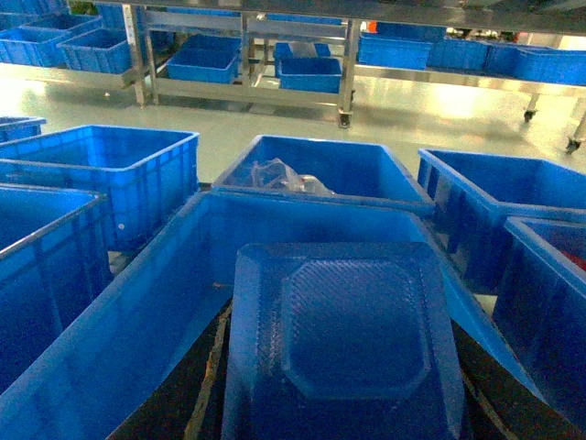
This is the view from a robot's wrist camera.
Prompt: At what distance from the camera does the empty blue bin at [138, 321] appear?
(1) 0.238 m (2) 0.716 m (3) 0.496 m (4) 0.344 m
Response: 4

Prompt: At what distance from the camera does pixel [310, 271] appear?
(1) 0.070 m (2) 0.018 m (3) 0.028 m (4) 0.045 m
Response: 1

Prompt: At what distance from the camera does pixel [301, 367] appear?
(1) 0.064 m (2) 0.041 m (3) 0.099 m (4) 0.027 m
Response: 1

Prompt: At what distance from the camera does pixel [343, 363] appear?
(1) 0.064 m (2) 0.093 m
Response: 1

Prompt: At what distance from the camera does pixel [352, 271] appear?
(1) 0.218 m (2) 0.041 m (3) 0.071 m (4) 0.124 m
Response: 3

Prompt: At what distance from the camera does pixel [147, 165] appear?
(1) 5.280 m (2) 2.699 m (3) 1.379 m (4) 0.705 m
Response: 4

